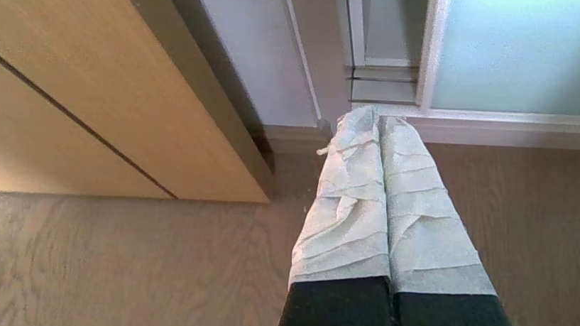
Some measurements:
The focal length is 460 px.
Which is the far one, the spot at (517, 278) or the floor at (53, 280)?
the floor at (53, 280)
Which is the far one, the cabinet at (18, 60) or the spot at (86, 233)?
the spot at (86, 233)
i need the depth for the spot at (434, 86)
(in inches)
approximately 25.1 in
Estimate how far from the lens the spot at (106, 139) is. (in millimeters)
approximately 551 mm
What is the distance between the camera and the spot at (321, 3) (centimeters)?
approximately 47.3 cm
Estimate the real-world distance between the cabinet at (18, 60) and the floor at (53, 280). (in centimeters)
approximately 45.3 cm
